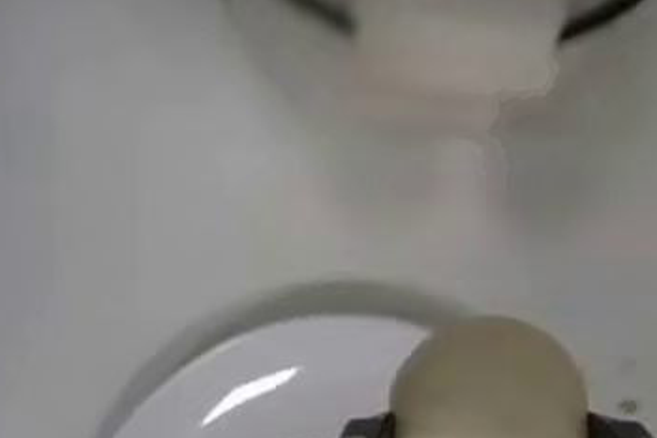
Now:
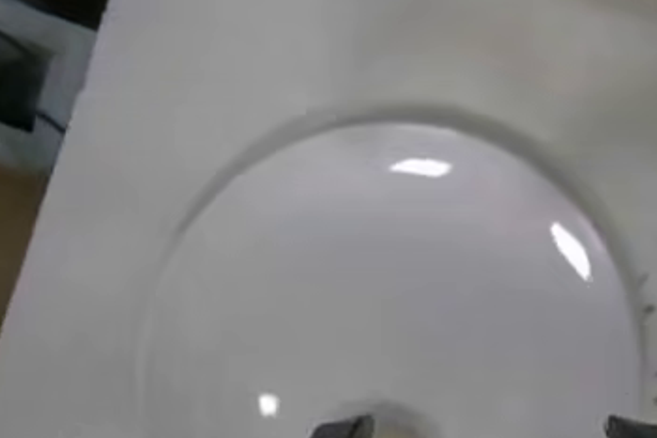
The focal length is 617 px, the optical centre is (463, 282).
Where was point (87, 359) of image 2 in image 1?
out of view
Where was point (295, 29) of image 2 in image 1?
[135, 297]
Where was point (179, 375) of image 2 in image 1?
out of view
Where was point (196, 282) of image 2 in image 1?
out of view
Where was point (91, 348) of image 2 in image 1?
out of view
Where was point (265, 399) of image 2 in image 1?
out of view
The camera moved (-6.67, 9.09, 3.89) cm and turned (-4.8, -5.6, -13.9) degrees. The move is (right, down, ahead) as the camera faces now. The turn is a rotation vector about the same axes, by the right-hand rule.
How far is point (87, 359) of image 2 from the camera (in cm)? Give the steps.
Match in image 1: out of view, so can't triangulate
Depth by eye ~ 38.4 cm
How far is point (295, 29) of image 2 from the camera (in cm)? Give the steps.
Match in image 1: (135, 297)
Lens distortion: small
Without the rotation = (135, 297) rotated by (4.8, 5.6, 13.9) degrees = (218, 177)
Parallax in y = 177 - 29 = 148 px
Pixels from centre = 177 - 282 = -105 px
Depth = (focal length * move down - pixels from centre * move ahead) / parallax = (617 * 9.09 - (-105) * 3.89) / 148 = (5608.53 - (-408.45)) / 148 = 6016.98 / 148 = 40.7 cm
